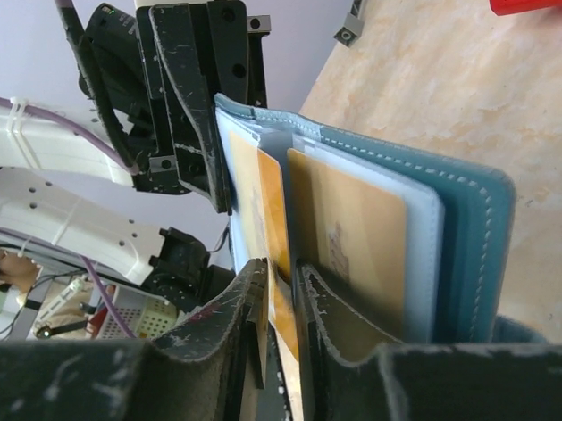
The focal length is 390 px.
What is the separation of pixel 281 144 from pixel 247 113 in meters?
0.03

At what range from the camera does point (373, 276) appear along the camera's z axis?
0.340 ft

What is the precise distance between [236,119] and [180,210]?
27.94 inches

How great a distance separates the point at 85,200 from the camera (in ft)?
1.55

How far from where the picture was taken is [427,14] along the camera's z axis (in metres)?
0.42

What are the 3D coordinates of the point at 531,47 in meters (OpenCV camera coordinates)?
(0.175, -0.114, 0.263)

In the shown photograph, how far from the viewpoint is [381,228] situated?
9.5 centimetres

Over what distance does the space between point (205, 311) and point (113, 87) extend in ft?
0.87

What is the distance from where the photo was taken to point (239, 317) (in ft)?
0.29

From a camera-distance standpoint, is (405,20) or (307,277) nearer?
(307,277)

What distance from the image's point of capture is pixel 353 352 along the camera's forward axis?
65 millimetres

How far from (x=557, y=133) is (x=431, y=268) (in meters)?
0.20

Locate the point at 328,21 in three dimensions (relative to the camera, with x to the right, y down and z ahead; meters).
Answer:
(0.086, -0.341, 0.695)

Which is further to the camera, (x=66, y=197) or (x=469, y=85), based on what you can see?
(x=66, y=197)

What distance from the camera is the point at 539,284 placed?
196mm

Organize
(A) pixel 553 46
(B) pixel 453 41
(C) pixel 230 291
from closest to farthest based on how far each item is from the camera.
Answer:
(C) pixel 230 291 → (A) pixel 553 46 → (B) pixel 453 41

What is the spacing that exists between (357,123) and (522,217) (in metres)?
0.28

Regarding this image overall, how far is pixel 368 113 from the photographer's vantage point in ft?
1.49

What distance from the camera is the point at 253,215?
6.22 inches

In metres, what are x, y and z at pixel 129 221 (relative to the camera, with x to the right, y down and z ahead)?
(-0.191, 0.014, 0.491)

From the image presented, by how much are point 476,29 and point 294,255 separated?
303mm

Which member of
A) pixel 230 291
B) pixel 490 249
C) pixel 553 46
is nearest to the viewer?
pixel 490 249

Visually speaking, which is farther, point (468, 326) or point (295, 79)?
point (295, 79)
